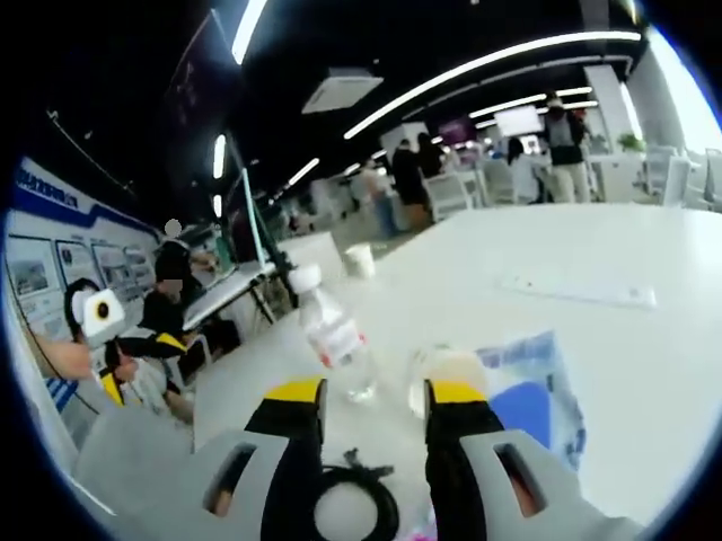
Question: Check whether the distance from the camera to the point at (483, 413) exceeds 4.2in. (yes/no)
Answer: No.

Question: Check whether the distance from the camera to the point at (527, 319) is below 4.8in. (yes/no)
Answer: No.

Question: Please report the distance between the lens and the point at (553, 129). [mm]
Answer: 1453mm.

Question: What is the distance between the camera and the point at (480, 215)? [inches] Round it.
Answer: 34in.

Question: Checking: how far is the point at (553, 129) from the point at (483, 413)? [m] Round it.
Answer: 2.60m.

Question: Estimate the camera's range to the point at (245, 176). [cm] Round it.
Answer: 47cm.

